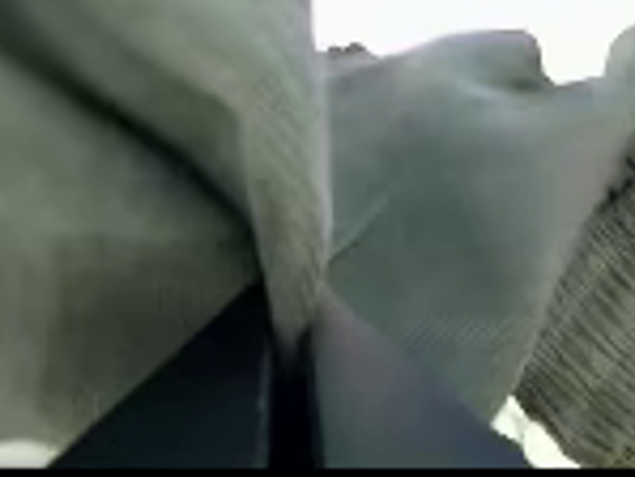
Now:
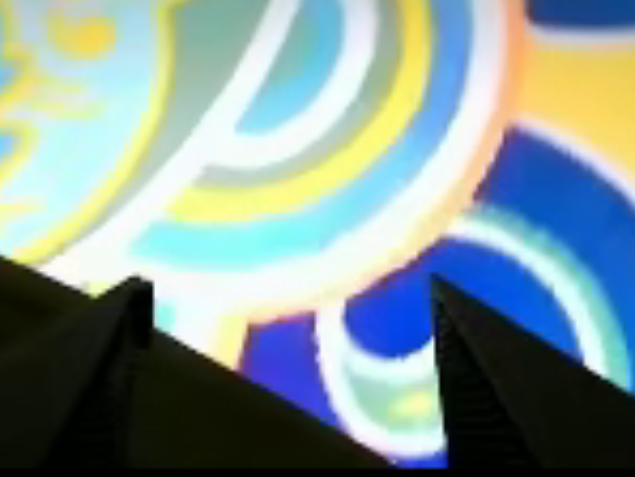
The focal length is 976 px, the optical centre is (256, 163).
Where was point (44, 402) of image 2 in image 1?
on the gripper
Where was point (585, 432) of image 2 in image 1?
on the gripper
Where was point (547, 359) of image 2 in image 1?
on the gripper
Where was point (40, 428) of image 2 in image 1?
on the gripper
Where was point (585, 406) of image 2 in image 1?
on the gripper
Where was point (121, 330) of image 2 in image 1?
on the gripper
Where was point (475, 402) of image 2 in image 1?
on the gripper
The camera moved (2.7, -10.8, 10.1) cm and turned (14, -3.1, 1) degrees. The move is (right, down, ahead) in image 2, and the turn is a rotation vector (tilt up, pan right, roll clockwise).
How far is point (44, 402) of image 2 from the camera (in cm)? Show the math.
In image 1: it moves with the camera, so can't triangulate
Depth ≈ 11.8 cm
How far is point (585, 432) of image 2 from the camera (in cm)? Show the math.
In image 1: it moves with the camera, so can't triangulate
Depth ≈ 11.0 cm
